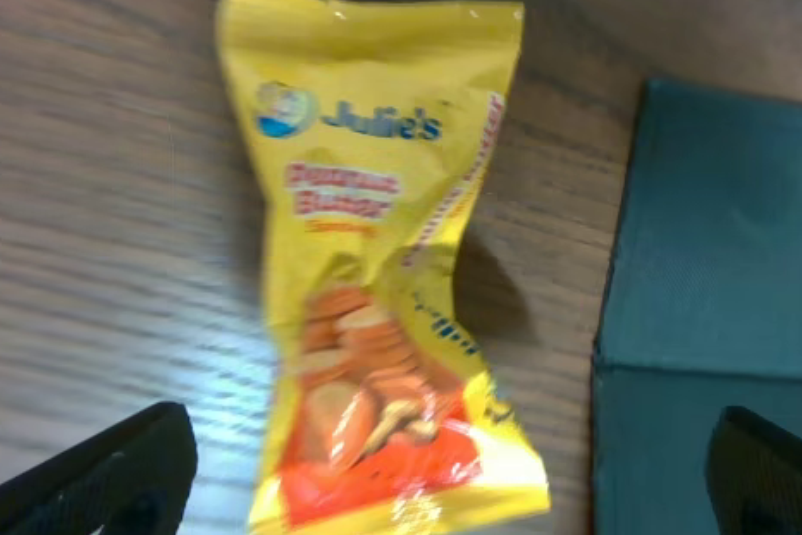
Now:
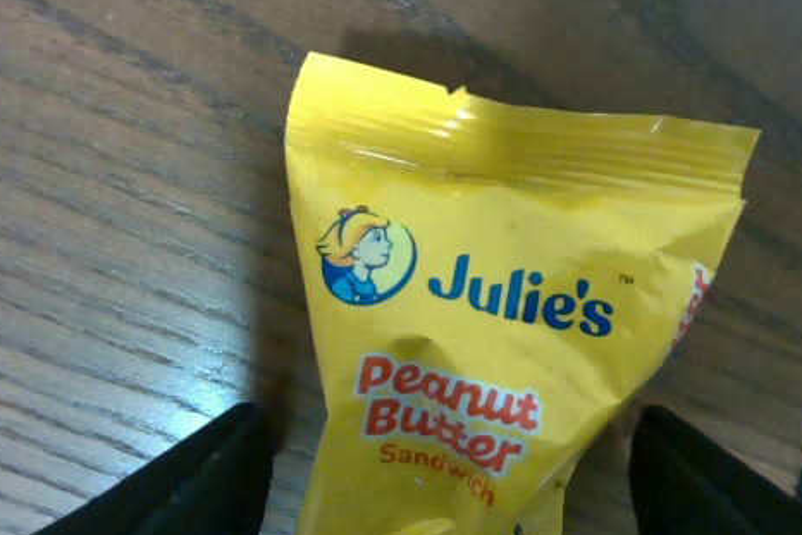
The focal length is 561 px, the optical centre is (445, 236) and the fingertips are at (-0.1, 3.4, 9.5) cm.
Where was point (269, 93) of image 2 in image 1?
[199, 21]
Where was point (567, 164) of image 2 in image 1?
[404, 39]
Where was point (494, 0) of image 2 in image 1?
out of view
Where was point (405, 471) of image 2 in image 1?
[323, 236]
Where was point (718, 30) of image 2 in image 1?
out of view
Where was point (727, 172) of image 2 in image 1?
[506, 34]
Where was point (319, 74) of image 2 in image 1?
out of view
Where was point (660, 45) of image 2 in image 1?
out of view
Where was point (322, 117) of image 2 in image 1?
[240, 29]
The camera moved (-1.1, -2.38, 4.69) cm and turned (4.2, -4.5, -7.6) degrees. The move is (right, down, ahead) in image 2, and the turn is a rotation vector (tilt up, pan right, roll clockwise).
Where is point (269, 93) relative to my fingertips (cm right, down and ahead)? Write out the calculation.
In image 1: (199, 21)
Lens distortion: small
Corrected for the turn = (199, 21) rotated by (-4.2, 4.5, 7.6) degrees = (281, 46)
Disparity in y = 46 − 93 = -47 px
Pixels from centre = 46 − 236 = -190 px
Depth = (focal length × move down − pixels from centre × move ahead) ÷ disparity = (561 × (-2.38) − (-190) × 4.69) ÷ (-47) = (-1335.18 − (-891.1)) ÷ (-47) = -444.08 ÷ (-47) = 9.4 cm
Right of the camera = (x − centre x) × depth ÷ focal length = (269 − 445) × 9.4 ÷ 561 = -2.9 cm
Down from the camera = (y − centre y) × depth ÷ focal length = (93 − 236) × 9.4 ÷ 561 = -2.4 cm
From the fingertips = (right, down, depth) − fingertips = (-2.9, -2.4, 9.4) − (-0.1, 3.4, 9.5) = (-2.8, -5.8, -0.1) cm
Between the fingers? no
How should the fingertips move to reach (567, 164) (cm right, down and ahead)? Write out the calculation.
In image 1: (404, 39)
Lens distortion: small
Corrected for the turn = (404, 39) rotated by (-4.2, 4.5, 7.6) degrees = (472, 83)
Disparity in x = 472 − 567 = -95 px
Pixels from centre = 472 − 445 = 27 px
Depth = (focal length × move right − pixels from centre × move ahead) ÷ disparity = (561 × (-1.1) − 27 × 4.69) ÷ (-95) = (-617.1 − 126.63) ÷ (-95) = -743.73 ÷ (-95) = 7.8 cm
Right of the camera = (x − centre x) × depth ÷ focal length = (567 − 445) × 7.8 ÷ 561 = 1.7 cm
Down from the camera = (y − centre y) × depth ÷ focal length = (164 − 236) × 7.8 ÷ 561 = -1.0 cm
From the fingertips = (right, down, depth) − fingertips = (1.7, -1.0, 7.8) − (-0.1, 3.4, 9.5) = (1.8, -4.4, -1.7) cm
Between the fingers? no
